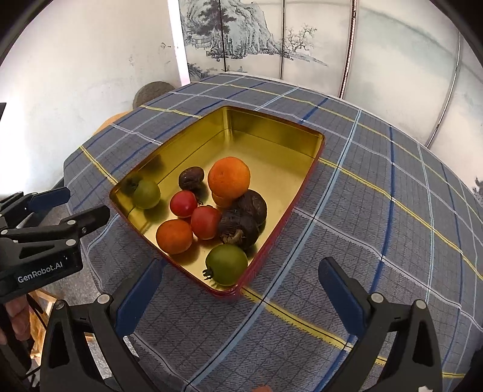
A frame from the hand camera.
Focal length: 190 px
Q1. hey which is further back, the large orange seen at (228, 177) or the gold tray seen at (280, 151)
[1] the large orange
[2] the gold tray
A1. 2

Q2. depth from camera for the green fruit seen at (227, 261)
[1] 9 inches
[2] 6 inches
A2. 2

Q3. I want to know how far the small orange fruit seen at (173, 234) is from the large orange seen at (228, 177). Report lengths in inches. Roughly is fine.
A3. 3 inches

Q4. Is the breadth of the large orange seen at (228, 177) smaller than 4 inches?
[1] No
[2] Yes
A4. 2

